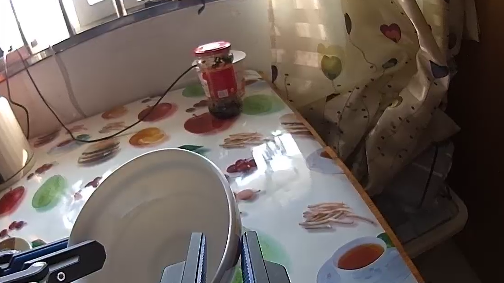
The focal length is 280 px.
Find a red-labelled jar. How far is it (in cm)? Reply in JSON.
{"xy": [213, 57], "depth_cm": 45.3}
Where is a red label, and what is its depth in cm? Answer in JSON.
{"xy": [221, 82], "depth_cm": 48.0}
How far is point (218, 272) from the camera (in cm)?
10.5
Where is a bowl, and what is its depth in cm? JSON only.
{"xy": [145, 212], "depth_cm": 16.6}
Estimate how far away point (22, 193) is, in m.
0.474
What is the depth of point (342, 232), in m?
0.272
